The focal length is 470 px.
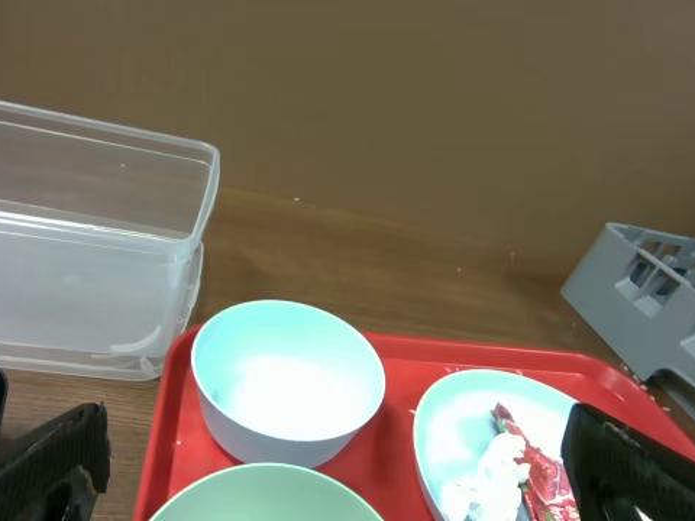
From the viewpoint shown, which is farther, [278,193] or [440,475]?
[278,193]

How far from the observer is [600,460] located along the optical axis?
0.271ft

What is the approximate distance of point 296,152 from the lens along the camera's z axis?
597 mm

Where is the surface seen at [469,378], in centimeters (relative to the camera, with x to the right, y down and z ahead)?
(9.6, 9.2, 36.9)

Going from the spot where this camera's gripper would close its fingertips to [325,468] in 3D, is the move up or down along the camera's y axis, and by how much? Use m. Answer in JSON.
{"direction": "down", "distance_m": 0.092}

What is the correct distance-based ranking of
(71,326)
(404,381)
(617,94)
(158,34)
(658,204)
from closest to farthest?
(71,326), (404,381), (158,34), (617,94), (658,204)

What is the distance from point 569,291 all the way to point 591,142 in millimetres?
211

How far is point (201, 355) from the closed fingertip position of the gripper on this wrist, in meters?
0.213

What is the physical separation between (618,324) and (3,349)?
54.7 centimetres

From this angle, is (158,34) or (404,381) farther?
(158,34)

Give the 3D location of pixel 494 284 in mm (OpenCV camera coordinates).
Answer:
(176, 29, 565)

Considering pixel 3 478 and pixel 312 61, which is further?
pixel 312 61

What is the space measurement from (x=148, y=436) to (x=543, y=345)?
1.239 ft

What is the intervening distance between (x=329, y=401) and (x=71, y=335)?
175mm

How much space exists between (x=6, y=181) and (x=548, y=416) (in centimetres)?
50.1

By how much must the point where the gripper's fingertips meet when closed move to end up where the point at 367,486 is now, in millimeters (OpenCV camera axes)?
(14, 102, 186)

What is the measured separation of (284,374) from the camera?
0.339m

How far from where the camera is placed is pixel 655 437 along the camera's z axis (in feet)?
1.293

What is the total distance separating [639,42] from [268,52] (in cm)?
44.5

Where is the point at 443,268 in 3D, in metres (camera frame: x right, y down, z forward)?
(0.115, 0.010, 0.567)

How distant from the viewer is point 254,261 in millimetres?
469

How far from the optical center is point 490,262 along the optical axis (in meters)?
0.615

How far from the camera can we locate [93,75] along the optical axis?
20.87 inches

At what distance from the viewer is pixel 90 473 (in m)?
0.087

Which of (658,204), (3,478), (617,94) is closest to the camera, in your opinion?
(3,478)

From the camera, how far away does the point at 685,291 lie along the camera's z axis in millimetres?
443

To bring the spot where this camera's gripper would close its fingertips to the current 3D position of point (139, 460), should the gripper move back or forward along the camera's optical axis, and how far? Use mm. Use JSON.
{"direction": "forward", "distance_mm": 164}
